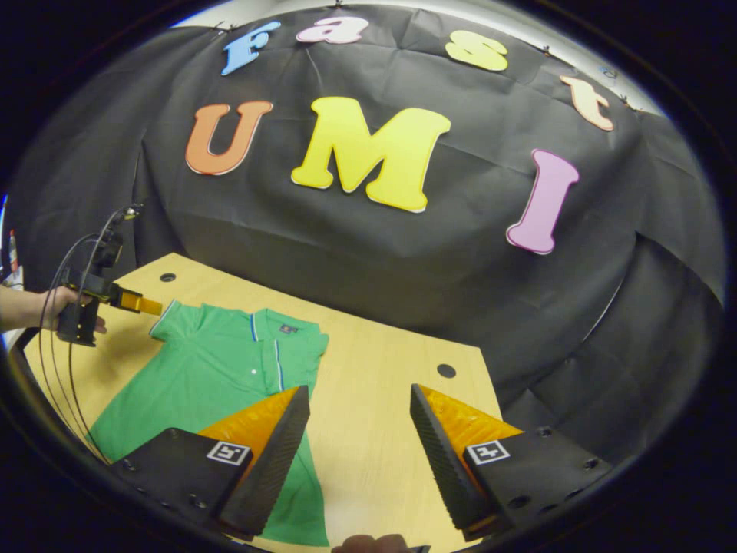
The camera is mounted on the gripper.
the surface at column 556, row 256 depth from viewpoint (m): 0.525
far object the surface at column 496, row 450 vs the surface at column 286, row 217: surface at column 286, row 217
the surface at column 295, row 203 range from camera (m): 0.590
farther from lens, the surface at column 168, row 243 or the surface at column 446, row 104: surface at column 168, row 243
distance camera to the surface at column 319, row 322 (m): 0.619
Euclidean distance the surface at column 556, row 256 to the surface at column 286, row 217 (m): 0.738
